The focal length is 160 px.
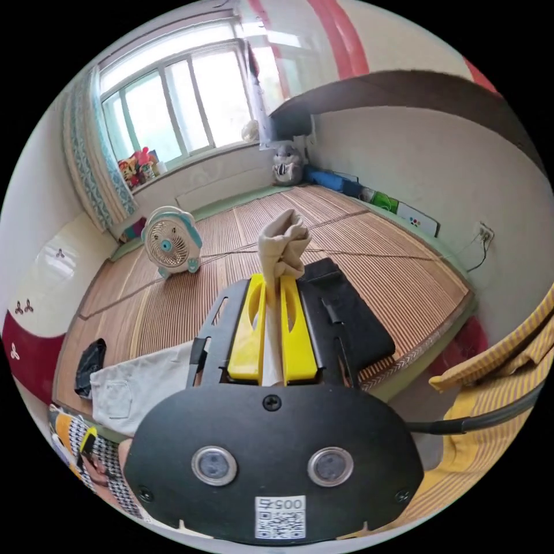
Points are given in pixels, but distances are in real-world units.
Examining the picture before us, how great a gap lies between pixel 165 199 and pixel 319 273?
1.581 metres

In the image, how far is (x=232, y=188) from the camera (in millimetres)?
1375

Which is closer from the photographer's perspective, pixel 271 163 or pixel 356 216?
pixel 356 216

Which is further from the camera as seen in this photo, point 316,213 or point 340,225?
point 316,213

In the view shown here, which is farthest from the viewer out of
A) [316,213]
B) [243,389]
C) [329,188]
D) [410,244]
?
[329,188]

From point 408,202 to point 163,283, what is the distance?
1.420 meters

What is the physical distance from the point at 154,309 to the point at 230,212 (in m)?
0.863

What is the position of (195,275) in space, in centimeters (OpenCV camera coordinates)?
(-36.6, -1.8, 66.5)

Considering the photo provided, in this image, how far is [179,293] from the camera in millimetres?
603

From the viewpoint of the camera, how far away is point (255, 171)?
52.22 inches

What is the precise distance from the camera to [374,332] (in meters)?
0.334

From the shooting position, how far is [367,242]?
60.7cm

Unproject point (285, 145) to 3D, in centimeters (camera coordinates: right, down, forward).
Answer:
(6.2, -118.7, 114.2)

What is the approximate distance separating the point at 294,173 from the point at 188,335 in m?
1.387

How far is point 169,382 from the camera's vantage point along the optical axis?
13.05 inches

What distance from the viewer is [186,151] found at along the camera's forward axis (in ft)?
3.781

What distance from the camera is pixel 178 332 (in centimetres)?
47.5

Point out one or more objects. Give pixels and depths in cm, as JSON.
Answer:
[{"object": "black garment", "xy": [351, 322], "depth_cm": 36.9}]
